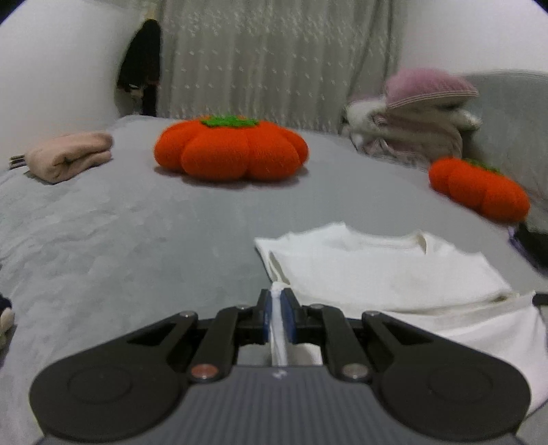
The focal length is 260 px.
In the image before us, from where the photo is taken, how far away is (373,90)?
2.149 m

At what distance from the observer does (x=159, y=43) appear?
1.743 m

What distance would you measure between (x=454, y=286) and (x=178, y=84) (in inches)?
105.20

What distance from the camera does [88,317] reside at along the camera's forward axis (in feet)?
0.580

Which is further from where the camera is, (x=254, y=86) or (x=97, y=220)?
(x=254, y=86)

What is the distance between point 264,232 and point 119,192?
11.76 inches

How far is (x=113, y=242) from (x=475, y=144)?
1.388 m

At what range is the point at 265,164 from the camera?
1.626 ft

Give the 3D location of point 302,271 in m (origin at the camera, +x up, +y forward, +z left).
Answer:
(-0.036, 0.262, -0.023)

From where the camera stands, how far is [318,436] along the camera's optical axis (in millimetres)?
38

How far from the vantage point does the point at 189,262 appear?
0.275 metres

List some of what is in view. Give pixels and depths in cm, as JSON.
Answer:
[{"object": "white shirt", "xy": [387, 270], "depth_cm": 28.9}, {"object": "folded beige garment", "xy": [69, 157], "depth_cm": 44.7}]

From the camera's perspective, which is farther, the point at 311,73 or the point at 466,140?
the point at 311,73

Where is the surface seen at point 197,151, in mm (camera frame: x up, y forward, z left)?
(163, 454, 160)

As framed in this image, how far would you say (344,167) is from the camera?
737 millimetres

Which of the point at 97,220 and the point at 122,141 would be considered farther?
the point at 122,141

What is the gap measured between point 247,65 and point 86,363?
256.8 cm

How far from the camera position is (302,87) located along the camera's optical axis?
2.122 meters
